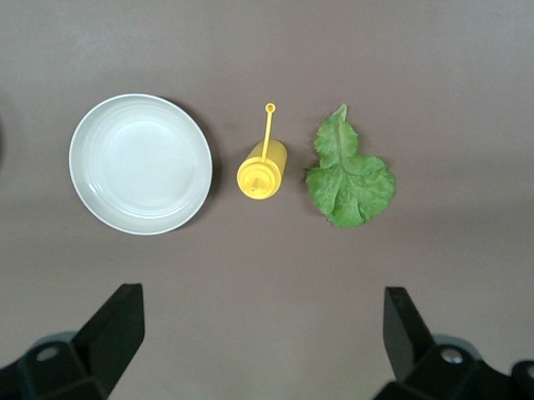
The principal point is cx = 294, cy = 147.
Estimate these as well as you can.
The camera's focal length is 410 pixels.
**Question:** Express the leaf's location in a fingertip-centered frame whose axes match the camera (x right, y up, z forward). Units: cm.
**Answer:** 9.0, 0.7, 41.0

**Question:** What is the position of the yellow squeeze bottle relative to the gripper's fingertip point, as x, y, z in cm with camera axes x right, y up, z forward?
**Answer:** -2.5, 3.3, 26.7

